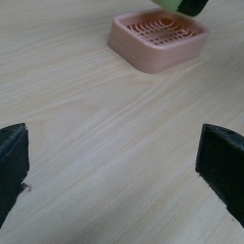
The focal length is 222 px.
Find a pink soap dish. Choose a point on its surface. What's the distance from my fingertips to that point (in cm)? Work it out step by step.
Where the fingertips would meet: pixel (112, 136), depth ≈ 11.4 cm
Pink soap dish: pixel (157, 38), depth ≈ 28.1 cm
Forward = object depth - fingertip depth = 28.1 - 11.4 = 16.7 cm
Right of the fingertips ≈ 7.1 cm
Down from the fingertips ≈ -11.5 cm
Distance = √(forward² + right² + down²) = √(16.7² + 7.1² + (-11.5)²) = 21.5 cm
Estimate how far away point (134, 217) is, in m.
0.15
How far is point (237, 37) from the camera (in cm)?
37.0
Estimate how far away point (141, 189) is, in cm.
16.7
